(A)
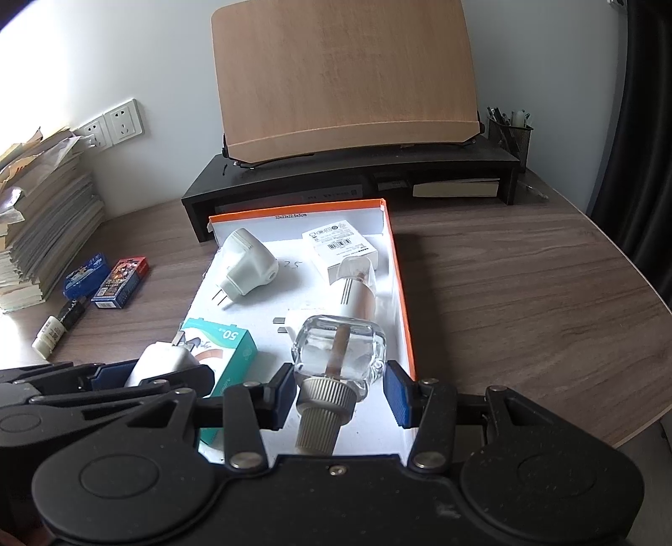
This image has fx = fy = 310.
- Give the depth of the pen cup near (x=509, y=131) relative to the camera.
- 47.0 cm
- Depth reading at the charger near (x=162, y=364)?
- 15.9 cm
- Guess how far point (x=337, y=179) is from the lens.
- 39.8 cm
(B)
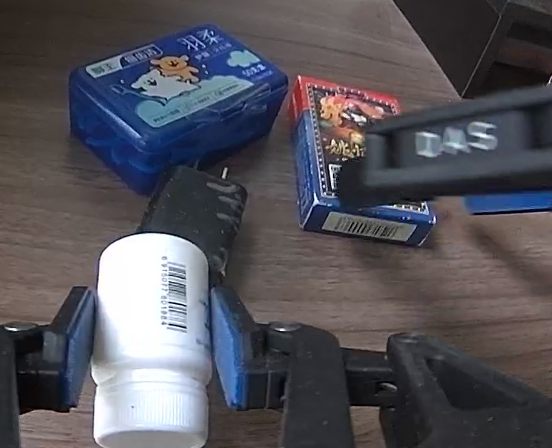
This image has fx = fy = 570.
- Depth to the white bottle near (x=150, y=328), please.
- 13.3 cm
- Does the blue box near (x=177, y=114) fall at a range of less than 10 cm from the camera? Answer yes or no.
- no
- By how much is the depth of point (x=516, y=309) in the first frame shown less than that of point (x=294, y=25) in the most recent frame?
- 9.1 cm
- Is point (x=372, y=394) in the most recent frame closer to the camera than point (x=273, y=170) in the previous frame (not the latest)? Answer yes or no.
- yes
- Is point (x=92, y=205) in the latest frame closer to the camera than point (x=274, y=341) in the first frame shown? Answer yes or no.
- yes
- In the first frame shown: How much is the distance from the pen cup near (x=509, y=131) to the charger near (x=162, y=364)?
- 63.1 cm
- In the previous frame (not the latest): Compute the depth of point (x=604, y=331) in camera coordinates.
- 24.2 cm
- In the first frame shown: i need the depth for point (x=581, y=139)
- 53.6 cm
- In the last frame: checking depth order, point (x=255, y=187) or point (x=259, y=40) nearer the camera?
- point (x=255, y=187)
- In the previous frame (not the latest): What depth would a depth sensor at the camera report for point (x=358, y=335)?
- 14.7 cm
